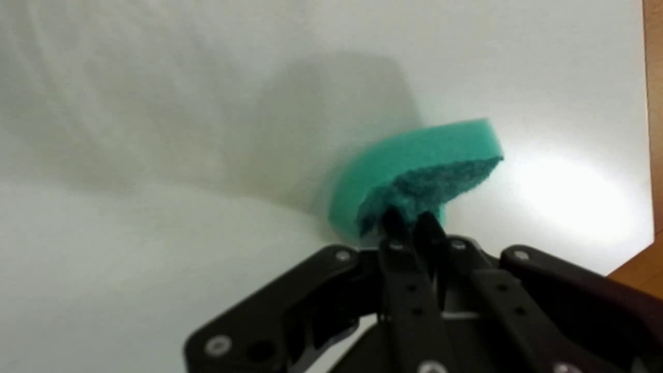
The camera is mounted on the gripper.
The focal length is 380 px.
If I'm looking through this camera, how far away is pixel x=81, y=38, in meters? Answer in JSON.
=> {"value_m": 0.104}
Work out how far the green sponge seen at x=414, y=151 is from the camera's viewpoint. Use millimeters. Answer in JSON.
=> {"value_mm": 135}
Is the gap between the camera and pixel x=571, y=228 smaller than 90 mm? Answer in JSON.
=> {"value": false}
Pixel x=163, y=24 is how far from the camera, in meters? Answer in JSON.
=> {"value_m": 0.109}
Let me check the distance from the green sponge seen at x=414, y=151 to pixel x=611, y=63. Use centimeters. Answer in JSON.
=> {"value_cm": 11.4}
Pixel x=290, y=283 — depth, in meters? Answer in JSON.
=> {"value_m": 0.106}
